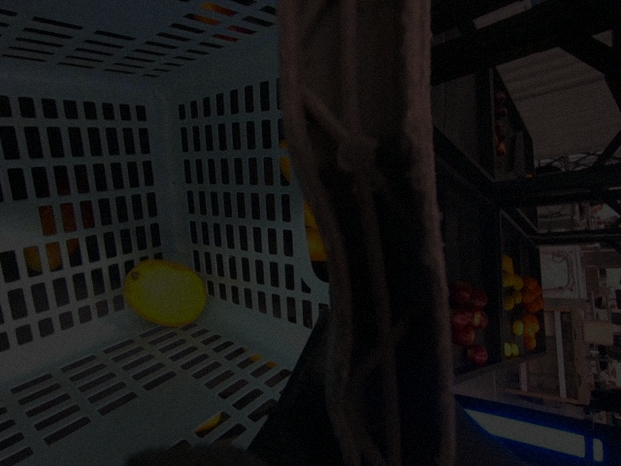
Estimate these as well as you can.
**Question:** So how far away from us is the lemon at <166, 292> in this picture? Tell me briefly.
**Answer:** Roughly 31.6 cm.

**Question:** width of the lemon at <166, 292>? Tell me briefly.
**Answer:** Probably around 6.7 cm.

